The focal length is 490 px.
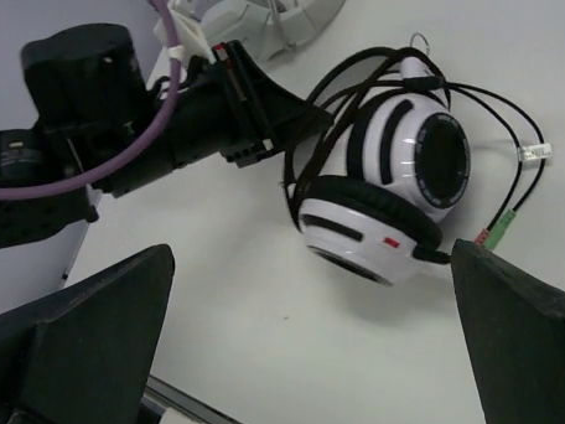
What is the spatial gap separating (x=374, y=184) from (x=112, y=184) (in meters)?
0.190

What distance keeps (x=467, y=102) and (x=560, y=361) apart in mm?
367

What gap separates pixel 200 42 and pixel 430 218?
0.217 m

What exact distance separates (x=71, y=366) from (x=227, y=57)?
324 millimetres

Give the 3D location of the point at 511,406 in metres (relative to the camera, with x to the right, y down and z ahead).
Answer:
(0.049, 0.042, 0.102)

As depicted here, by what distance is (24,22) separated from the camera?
739 mm

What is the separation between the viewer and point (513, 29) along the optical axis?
0.400m

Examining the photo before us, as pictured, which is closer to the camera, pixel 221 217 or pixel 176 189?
pixel 221 217

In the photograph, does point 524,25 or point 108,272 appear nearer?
point 108,272

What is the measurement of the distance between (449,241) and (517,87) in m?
0.139

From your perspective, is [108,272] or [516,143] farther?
[516,143]

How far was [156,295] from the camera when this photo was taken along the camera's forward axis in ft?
0.464

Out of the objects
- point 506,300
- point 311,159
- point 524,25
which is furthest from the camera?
point 524,25

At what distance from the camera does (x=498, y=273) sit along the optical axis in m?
0.111

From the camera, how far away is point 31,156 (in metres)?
0.337

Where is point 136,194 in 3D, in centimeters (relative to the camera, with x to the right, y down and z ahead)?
(-20.2, -2.6, 70.5)

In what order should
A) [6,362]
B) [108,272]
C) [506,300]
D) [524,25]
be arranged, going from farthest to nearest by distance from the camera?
1. [524,25]
2. [108,272]
3. [506,300]
4. [6,362]

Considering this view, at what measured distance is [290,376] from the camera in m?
0.431

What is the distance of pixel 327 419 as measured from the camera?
39.4 cm

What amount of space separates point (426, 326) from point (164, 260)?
27.0cm

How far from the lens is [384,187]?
0.311 m

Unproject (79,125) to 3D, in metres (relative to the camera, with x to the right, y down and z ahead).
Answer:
(-0.134, -0.058, 0.336)

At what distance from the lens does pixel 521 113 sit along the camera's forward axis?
1.209 feet
